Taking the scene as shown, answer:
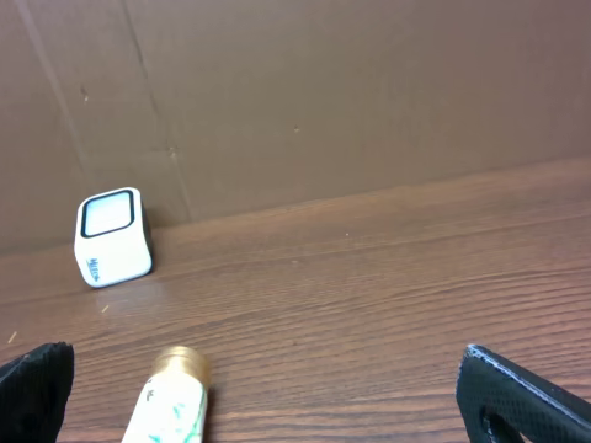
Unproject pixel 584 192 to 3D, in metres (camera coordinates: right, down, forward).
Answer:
(0.364, -0.037, 0.533)

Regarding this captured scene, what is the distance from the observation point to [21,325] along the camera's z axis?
1.504 feet

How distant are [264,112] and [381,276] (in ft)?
0.986

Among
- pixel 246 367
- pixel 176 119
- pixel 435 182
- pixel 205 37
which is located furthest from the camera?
pixel 435 182

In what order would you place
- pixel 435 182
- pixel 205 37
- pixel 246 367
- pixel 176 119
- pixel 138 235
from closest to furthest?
pixel 246 367 → pixel 138 235 → pixel 205 37 → pixel 176 119 → pixel 435 182

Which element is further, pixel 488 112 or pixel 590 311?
pixel 488 112

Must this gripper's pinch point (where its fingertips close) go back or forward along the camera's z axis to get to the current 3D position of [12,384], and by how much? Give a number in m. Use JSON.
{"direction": "back", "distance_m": 0.024}

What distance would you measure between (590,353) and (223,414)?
27.9 cm

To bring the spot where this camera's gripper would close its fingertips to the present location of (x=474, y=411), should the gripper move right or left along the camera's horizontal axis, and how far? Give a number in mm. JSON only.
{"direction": "right", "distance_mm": 47}

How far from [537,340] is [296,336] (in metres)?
0.196

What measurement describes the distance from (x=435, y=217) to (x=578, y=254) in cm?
15.7

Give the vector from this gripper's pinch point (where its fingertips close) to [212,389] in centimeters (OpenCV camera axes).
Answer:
(-6.2, 10.7, 23.6)

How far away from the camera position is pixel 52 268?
0.584 m

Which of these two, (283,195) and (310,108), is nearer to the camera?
(310,108)

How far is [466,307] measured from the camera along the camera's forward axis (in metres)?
0.377

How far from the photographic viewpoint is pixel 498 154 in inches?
24.93

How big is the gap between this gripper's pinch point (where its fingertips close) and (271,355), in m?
0.277

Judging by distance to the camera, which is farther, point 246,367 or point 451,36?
point 451,36

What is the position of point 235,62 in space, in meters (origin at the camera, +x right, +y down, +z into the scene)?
(-0.085, -0.226, 0.558)

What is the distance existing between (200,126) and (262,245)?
20.9cm

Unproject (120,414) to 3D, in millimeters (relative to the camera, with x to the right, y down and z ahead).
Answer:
(-146, 161, 321)

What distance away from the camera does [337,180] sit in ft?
2.101

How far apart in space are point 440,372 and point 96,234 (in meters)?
0.426

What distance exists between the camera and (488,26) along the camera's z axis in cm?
55.5

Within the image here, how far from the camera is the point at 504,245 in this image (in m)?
0.454

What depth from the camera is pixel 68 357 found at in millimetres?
93

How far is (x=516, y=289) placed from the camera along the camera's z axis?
0.388 metres
